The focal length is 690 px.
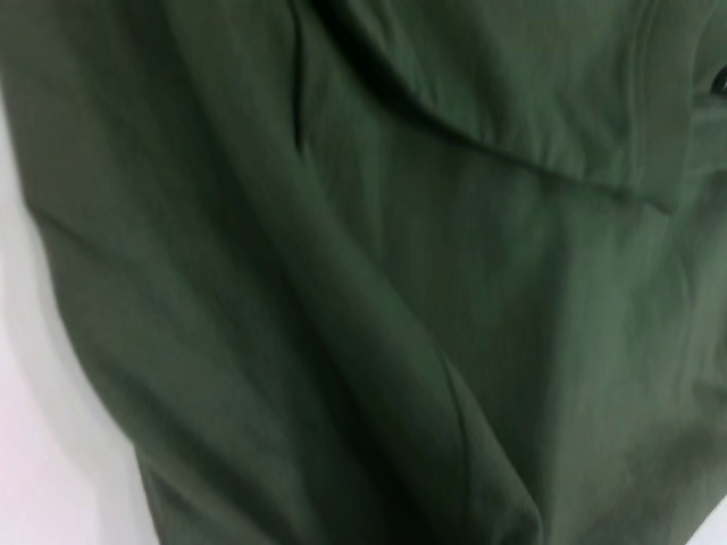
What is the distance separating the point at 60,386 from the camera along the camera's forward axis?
15.6 centimetres

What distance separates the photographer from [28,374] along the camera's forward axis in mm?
152

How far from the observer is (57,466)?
0.516 feet

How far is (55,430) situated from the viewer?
156mm

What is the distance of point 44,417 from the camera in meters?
0.155

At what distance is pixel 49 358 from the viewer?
15.4cm

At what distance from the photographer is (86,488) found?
16.1 centimetres

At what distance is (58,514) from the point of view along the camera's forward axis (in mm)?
158

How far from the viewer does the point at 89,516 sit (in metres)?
0.162
